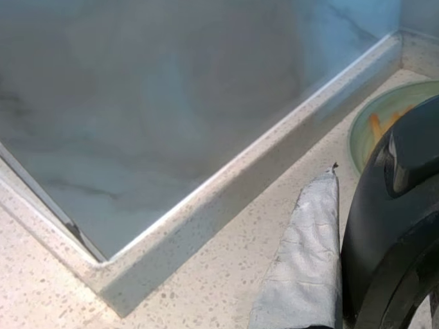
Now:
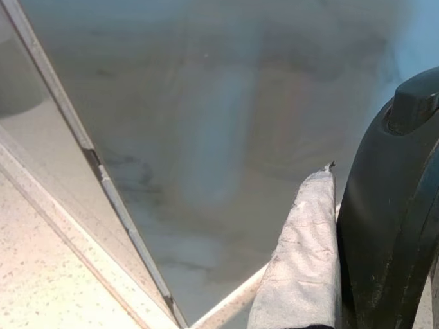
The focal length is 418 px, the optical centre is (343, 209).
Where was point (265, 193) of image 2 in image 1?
[166, 110]
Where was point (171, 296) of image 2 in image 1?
[75, 224]
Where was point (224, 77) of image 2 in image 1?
out of view
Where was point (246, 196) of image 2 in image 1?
[140, 113]
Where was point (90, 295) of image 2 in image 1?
[21, 247]
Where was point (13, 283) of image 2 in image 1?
out of view
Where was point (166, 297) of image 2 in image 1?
[69, 225]
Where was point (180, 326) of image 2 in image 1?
[98, 259]
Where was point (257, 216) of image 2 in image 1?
[162, 138]
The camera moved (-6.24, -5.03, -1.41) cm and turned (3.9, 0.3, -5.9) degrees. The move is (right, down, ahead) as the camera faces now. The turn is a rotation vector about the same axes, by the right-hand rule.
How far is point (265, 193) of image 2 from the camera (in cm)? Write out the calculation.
Same point in image 1: (166, 110)
Lens distortion: small
Corrected for the turn = (166, 110) rotated by (-3.9, -0.3, 5.9) degrees = (176, 122)
Parallax in x = 176 - 265 = -89 px
Pixels from centre = 176 - 343 = -167 px
Depth = (focal length · move right - pixels from centre · move ahead) / parallax = (418 · (-6.24) - (-167) · (-1.41)) / (-89) = (-2608.32 - 235.47) / (-89) = -2843.79 / (-89) = 32.0 cm
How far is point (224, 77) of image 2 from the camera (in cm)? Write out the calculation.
Same point in image 1: out of view, so can't triangulate
Estimated depth ≈ 23.3 cm
